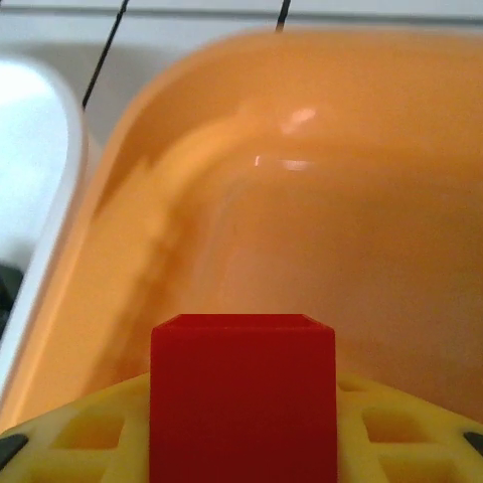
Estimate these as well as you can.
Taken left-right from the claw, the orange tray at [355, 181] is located 49 mm to the right.
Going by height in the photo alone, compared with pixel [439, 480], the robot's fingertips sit higher.
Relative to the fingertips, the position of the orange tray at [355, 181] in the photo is higher.
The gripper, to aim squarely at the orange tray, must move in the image up.
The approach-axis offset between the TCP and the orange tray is 91 mm.
